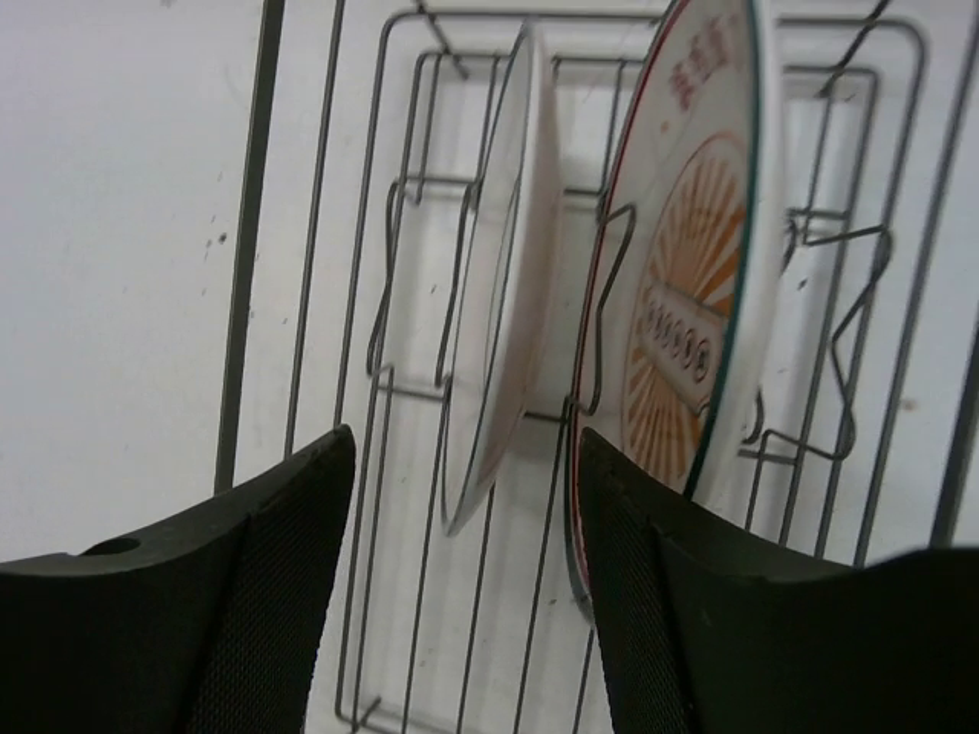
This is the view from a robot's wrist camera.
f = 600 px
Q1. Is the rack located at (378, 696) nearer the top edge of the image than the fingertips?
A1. No.

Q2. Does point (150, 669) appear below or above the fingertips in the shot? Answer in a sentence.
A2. In the shot, point (150, 669) is below the fingertips.

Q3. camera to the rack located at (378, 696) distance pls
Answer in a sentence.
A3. From where the picture was taken, the rack is about 13.9 inches away.

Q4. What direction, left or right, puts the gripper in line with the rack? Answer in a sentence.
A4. To center on the rack, the arm must translate left.

